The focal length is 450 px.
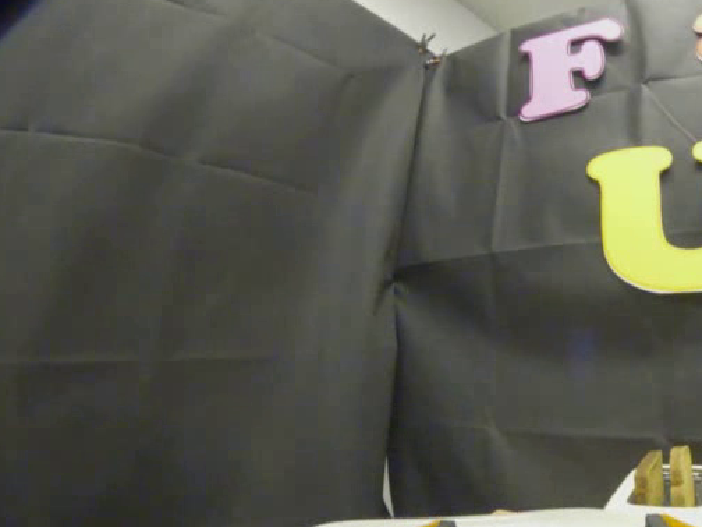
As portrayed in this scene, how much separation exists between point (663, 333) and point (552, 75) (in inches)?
30.30

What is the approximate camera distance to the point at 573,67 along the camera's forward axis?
2.981ft

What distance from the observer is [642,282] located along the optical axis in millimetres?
639

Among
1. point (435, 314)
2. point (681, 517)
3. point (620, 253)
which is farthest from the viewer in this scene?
point (435, 314)

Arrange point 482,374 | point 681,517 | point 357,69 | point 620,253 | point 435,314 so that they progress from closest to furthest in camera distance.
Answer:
1. point 681,517
2. point 620,253
3. point 482,374
4. point 435,314
5. point 357,69

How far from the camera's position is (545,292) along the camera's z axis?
793 mm

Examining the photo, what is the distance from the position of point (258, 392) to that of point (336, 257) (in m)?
0.368

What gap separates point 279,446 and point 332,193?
0.623m

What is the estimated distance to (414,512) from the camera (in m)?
0.955

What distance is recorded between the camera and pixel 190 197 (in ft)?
2.754

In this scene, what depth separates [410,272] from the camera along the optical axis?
107.2 centimetres

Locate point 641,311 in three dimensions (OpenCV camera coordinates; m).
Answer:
(0.488, 0.084, 0.632)

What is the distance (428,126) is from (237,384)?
87.7cm

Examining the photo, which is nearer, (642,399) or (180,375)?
(642,399)

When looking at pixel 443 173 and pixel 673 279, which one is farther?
pixel 443 173

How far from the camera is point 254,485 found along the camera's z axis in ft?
2.568

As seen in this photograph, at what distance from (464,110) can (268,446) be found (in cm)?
102.6

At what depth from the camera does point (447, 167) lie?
3.560 ft

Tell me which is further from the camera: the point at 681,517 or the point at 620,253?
the point at 620,253

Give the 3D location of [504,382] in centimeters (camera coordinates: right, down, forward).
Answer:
(30.1, 27.1, 81.8)

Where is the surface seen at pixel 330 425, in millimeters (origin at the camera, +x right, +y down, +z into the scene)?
(-63, 381, 903)

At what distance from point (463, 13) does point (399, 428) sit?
2.526m

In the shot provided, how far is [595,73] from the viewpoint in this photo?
33.54 inches
